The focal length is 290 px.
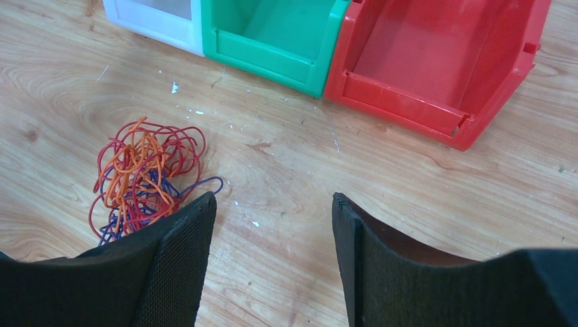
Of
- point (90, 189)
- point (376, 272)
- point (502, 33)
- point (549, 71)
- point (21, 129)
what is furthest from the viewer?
point (21, 129)

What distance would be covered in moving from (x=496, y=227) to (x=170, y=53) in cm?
35.0

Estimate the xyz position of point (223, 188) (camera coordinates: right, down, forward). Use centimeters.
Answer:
(-5.9, 2.5, 27.5)

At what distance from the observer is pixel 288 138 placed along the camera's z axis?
27.5cm

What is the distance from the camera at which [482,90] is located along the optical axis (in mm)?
216

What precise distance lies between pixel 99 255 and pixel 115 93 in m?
0.303

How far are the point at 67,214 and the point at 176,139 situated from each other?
13.9 centimetres

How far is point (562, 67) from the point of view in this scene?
25.0 cm

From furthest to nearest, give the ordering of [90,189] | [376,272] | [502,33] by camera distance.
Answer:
[90,189]
[502,33]
[376,272]

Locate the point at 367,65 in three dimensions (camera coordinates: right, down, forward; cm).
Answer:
(7.7, -9.1, 27.6)

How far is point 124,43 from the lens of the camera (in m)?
0.331

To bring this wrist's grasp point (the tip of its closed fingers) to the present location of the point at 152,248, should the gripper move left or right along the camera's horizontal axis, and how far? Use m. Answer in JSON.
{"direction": "left", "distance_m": 0.030}

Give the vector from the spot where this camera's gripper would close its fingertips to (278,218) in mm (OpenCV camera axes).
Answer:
(-1, 31, 111)

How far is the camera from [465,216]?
0.236 metres

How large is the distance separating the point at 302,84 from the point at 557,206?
0.224 metres

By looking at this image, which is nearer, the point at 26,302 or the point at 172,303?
the point at 26,302

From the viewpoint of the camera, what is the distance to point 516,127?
24.5cm

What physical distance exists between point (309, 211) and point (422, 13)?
0.715 ft

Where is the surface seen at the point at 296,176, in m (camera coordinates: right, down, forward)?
(0.009, 0.013, 0.266)

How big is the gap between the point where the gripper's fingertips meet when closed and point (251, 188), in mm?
124

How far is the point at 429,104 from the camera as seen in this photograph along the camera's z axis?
21.5 cm

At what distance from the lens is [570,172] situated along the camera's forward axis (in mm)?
231

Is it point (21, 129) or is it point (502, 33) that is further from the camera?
point (21, 129)

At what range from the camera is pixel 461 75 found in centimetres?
26.0

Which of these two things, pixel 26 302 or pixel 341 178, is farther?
pixel 341 178

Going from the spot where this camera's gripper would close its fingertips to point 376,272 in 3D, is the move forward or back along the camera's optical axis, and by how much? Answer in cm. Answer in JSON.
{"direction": "back", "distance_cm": 7.1}

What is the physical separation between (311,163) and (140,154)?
150 mm
